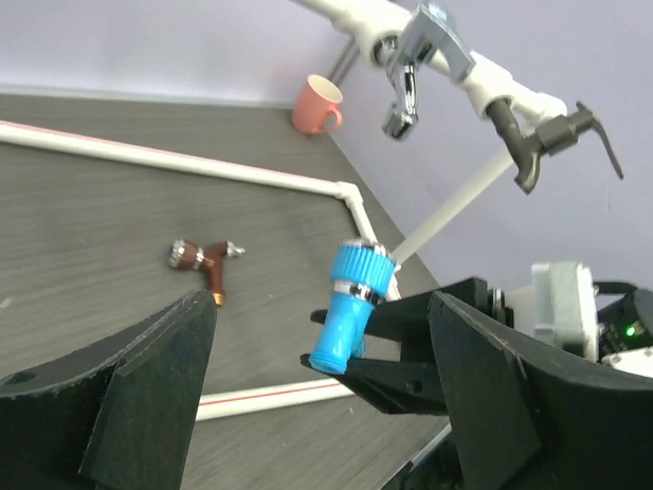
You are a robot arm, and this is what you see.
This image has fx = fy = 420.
[request] Quick one: point <602, 59> nearer the lens than point <552, 412>?
[reply] nope
[request] Quick one: point <145, 102> nearer the lens than point <71, 213>?
[reply] nope
[request] Quick one: point <572, 94> nearer the lens than point <448, 333>?
[reply] nope
